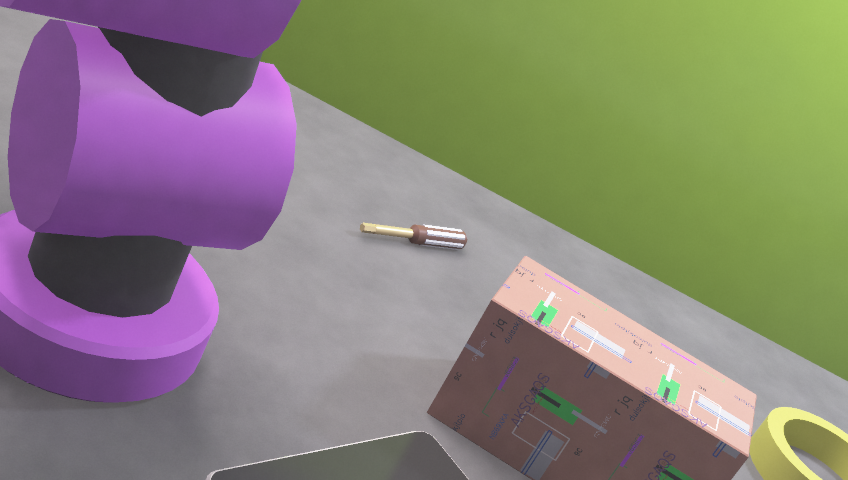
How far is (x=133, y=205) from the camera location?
1.546 ft

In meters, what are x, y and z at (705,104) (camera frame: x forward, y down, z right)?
(1.088, -0.136, 0.282)

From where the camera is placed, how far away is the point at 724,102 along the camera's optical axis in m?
1.083

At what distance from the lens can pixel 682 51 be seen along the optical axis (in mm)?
1074

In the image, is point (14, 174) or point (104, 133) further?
point (14, 174)

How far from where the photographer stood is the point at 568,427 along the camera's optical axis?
597mm

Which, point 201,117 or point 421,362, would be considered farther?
point 421,362

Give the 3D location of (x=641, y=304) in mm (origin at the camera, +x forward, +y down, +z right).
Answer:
(880, 52, 176)

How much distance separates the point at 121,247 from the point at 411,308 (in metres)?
0.258

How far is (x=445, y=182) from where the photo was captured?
35.90 inches

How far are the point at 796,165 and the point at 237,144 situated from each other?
0.759 metres

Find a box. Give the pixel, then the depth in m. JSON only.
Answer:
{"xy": [589, 391], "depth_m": 0.586}

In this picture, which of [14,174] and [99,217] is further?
[14,174]

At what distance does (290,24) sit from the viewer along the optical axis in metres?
1.153

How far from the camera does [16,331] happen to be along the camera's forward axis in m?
0.492

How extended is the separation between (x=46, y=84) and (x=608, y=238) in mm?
780

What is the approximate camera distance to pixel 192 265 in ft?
1.909

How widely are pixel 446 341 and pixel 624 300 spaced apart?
0.226m
